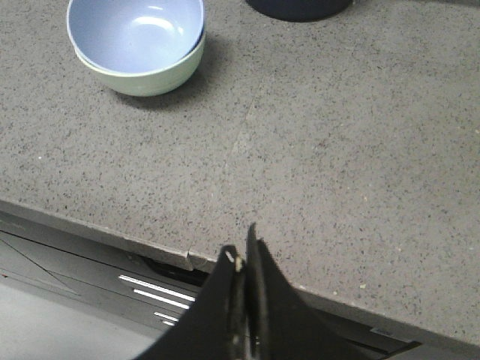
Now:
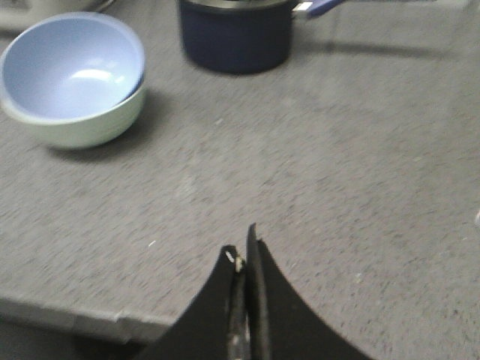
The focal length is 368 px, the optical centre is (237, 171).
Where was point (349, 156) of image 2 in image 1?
[405, 122]
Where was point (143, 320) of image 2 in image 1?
[207, 261]
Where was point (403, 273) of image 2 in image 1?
[443, 245]
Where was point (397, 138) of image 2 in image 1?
[458, 106]
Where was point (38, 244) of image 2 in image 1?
[115, 185]
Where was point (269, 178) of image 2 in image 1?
[323, 139]
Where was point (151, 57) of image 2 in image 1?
out of view
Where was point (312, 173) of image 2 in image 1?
[366, 138]
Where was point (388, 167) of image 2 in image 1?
[444, 137]
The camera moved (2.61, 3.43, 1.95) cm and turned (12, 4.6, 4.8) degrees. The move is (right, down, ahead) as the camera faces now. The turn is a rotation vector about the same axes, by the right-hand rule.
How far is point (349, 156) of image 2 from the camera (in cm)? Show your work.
Match in image 1: (405, 122)
Lens distortion: small
Without the rotation = (405, 122) rotated by (-12, -4.6, -4.8) degrees = (368, 188)
Parallax in y = 188 − 156 = 32 px
Pixels from centre = 188 − 171 = 17 px
Depth = (focal length × move down − pixels from centre × move ahead) / parallax = (368 × 3.43 − 17 × 1.95) / 32 = (1262.24 − 33.15) / 32 = 1229.09 / 32 = 38.4 cm
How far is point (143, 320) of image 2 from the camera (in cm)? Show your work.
Match in image 1: (207, 261)
Lens distortion: small
Without the rotation = (207, 261) rotated by (-12, -4.6, -4.8) degrees = (185, 354)
Parallax in x = 185 − 143 = 42 px
Pixels from centre = 185 − 237 = -52 px
Depth = (focal length × move right − pixels from centre × move ahead) / parallax = (368 × 2.61 − (-52) × 1.95) / 42 = (960.48 − (-101.4)) / 42 = 1061.88 / 42 = 25.3 cm
